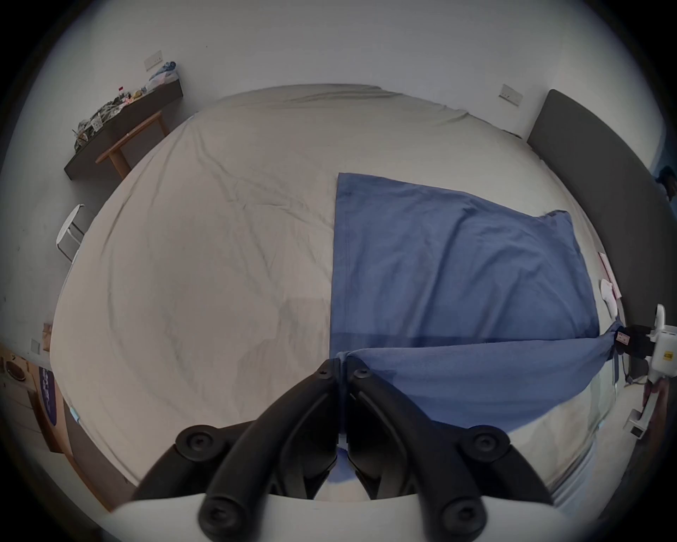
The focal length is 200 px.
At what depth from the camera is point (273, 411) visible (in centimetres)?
6.0

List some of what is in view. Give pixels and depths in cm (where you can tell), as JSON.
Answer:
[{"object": "cluttered dark shelf", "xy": [120, 120]}, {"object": "white stool", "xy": [71, 231]}, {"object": "cloth", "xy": [459, 263], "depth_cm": 25.0}]

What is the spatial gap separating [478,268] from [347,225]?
20.1 cm

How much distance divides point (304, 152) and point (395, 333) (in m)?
0.376

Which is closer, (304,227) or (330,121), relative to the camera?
(304,227)

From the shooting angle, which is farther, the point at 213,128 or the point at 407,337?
the point at 213,128

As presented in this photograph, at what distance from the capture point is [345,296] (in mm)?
219

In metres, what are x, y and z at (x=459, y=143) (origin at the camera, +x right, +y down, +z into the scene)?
(0.378, -0.402, 0.470)

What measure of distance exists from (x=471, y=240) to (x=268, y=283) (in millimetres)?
304

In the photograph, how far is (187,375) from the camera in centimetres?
16.4

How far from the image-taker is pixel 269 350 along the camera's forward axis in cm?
18.7

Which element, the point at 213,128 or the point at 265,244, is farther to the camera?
the point at 213,128

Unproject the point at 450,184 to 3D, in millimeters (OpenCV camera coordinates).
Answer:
(226, -177, 342)

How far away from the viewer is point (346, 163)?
0.348 meters

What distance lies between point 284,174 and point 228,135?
0.320 meters

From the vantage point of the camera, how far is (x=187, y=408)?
0.146m

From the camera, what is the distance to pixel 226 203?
11.27 inches

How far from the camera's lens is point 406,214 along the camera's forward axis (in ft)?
0.942
